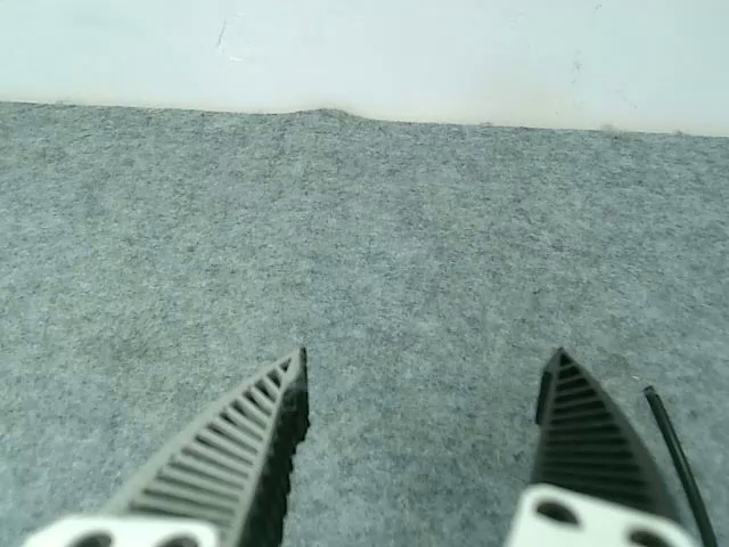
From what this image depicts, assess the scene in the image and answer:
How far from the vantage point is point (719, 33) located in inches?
11.38

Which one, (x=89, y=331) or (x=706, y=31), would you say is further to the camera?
(x=706, y=31)

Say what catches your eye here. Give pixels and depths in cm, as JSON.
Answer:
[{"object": "white wall", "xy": [456, 47], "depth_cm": 31.4}, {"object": "grey carpet", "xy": [399, 228], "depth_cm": 28.2}]

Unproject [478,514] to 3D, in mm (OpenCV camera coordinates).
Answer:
(45, 91, 195)

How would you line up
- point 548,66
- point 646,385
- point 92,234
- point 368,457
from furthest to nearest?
1. point 548,66
2. point 92,234
3. point 646,385
4. point 368,457

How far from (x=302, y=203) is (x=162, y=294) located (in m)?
0.09

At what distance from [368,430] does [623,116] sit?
0.880 ft

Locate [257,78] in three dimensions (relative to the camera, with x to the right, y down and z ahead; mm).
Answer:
(-69, -131, 344)

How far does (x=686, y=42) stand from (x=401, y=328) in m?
0.24

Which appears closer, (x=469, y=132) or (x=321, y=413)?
(x=321, y=413)

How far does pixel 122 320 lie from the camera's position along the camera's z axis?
0.24 meters

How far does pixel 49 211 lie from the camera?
281 mm

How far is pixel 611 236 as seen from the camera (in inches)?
11.22

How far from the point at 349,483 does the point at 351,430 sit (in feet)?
0.07

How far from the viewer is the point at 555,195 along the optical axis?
0.991ft

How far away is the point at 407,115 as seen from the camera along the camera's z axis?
353 millimetres

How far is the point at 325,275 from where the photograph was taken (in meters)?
0.26

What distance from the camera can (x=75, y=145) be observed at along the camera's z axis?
0.31 m
